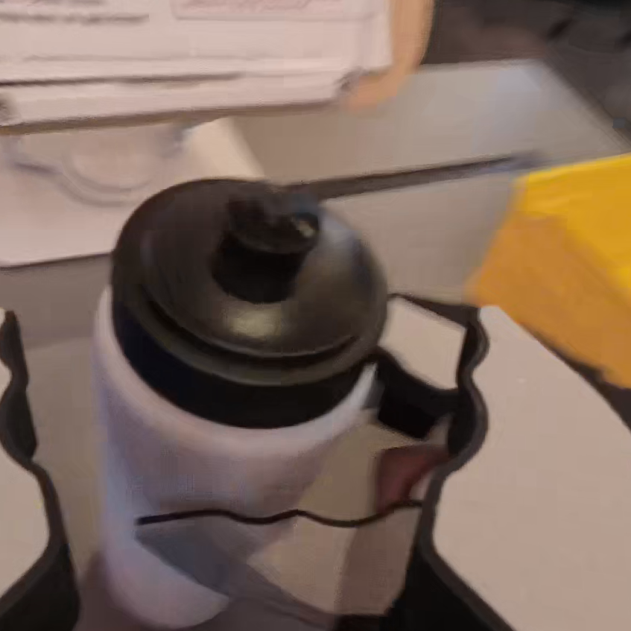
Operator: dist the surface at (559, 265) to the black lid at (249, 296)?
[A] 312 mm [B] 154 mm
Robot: [A]
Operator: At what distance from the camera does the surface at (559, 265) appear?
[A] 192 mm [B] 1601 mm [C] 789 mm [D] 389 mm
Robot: [D]
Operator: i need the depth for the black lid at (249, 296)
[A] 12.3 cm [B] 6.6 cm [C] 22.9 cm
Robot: [A]
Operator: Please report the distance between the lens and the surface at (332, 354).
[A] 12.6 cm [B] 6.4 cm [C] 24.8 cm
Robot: [A]
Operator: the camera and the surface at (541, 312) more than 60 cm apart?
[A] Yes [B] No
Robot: [B]
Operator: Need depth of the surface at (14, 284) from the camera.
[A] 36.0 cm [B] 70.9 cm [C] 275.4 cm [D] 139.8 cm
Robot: [A]
